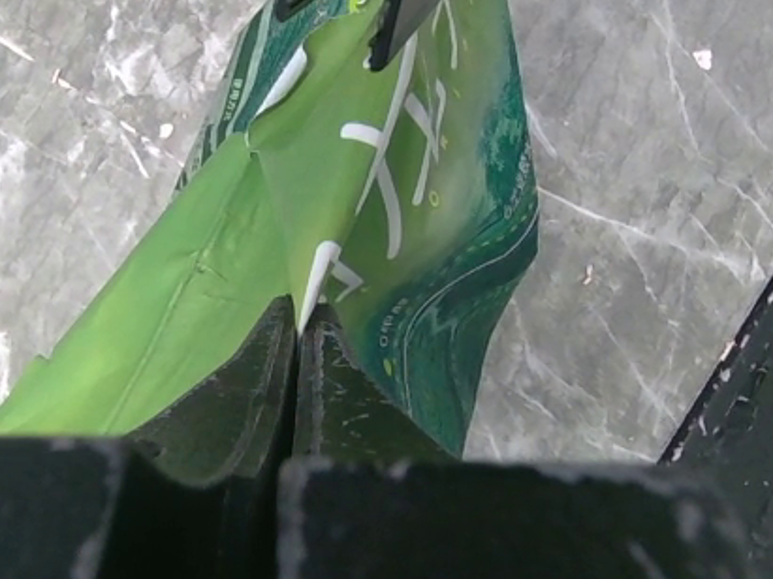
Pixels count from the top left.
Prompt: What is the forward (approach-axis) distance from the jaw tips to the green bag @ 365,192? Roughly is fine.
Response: Roughly 1cm.

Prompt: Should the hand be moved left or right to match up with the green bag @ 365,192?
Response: Right.

